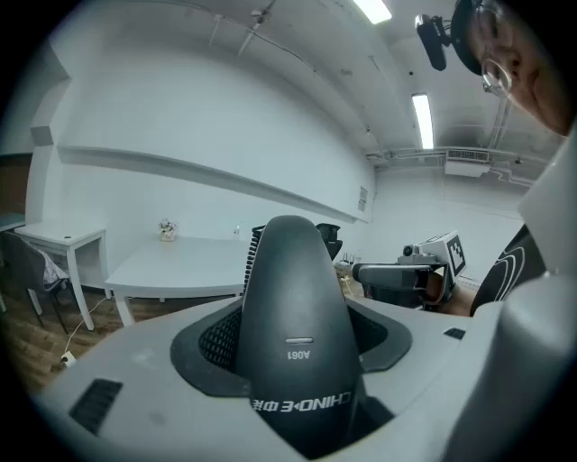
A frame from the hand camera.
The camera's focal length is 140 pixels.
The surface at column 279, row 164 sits 1.6m from the camera.
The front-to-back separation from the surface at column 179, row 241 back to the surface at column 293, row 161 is 0.7m.
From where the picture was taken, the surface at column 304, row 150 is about 1.8m away.
